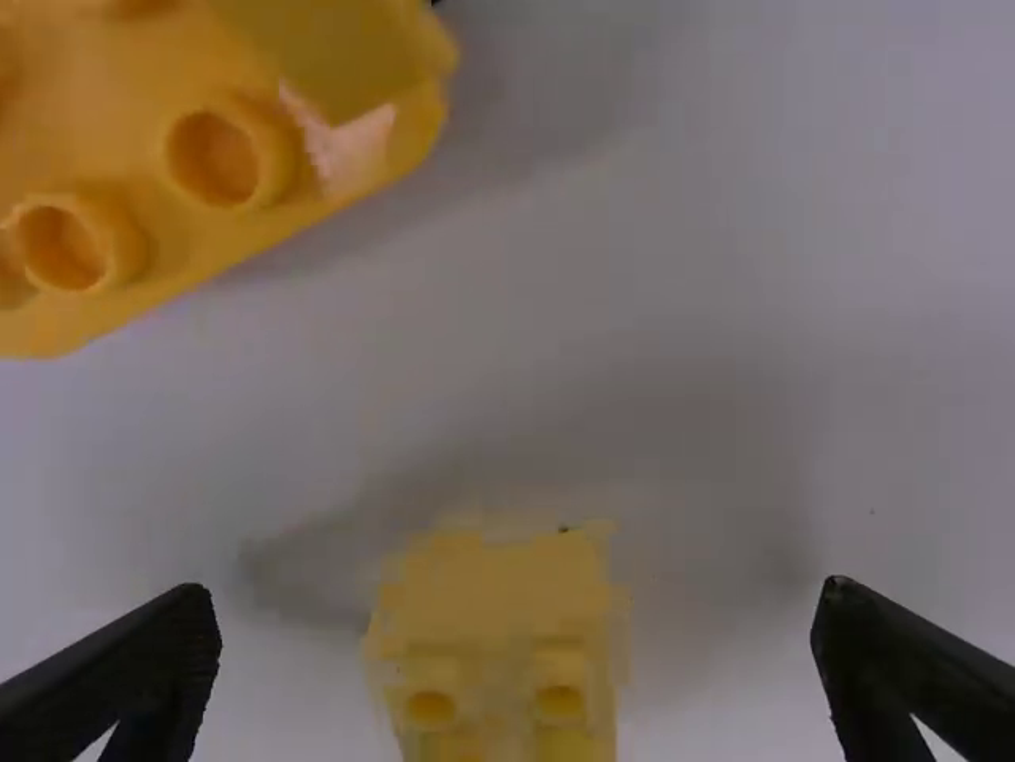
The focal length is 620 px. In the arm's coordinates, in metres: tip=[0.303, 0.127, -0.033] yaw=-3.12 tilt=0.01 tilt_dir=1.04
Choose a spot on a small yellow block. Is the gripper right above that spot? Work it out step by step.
Small yellow block: at (500, 627)
Where the gripper would land: (513, 616)
Error right in the image ≈ -0.002 m
Error up in the image ≈ 0.012 m
Image right, in the arm's axes = (cos(yaw), sin(yaw)) = (cos(-3.12), sin(-3.12)) = (-1.000, -0.022)
Image up, in the arm's axes = (-sin(yaw), cos(yaw)) = (0.022, -1.000)
Move = error right * image right + error up * image up = -0.002 * (-1.000, -0.022) + 0.012 * (0.022, -1.000) = (0.002, -0.012) m
Goal = tip + move = (0.303, 0.127) + (0.002, -0.012) = (0.305, 0.115) m
Distance to move = sqrt(0.002^2 + (-0.012)^2) = 0.012 m
Lined up (within 0.02 m)? 0.012 < 0.02, so yes
